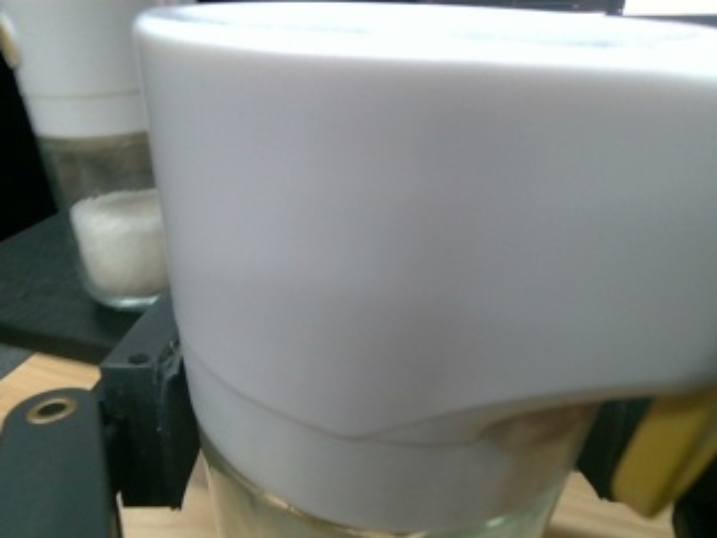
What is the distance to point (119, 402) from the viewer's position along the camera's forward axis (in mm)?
72

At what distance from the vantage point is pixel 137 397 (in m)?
0.071

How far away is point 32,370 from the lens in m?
0.427

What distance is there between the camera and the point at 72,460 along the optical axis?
5.8 cm

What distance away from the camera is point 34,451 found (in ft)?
0.192

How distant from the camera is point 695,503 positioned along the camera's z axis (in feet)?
0.219

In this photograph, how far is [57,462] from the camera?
0.058m

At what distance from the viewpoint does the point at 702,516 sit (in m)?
0.066
